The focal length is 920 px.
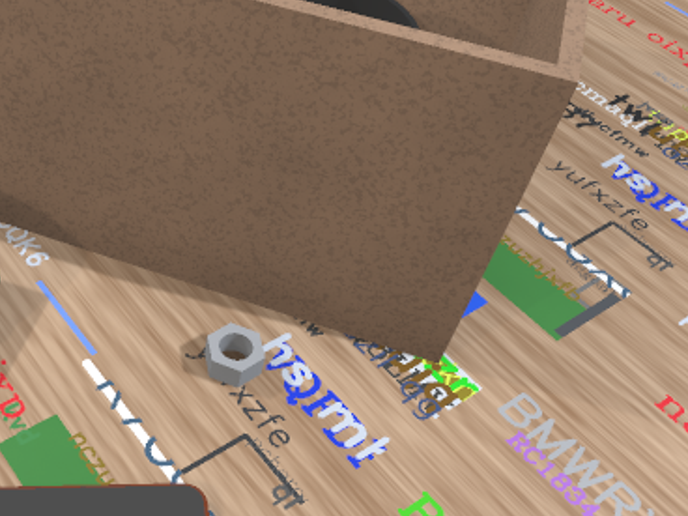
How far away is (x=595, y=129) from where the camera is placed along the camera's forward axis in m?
0.638

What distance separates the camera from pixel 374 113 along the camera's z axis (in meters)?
0.382

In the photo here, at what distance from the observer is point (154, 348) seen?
17.45 inches

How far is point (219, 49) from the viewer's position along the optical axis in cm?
37.5

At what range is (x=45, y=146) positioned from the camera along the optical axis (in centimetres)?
43.2

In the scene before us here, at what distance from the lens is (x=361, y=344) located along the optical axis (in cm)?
47.4

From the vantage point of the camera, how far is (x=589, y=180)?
1.972 feet

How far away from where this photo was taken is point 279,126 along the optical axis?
396 mm
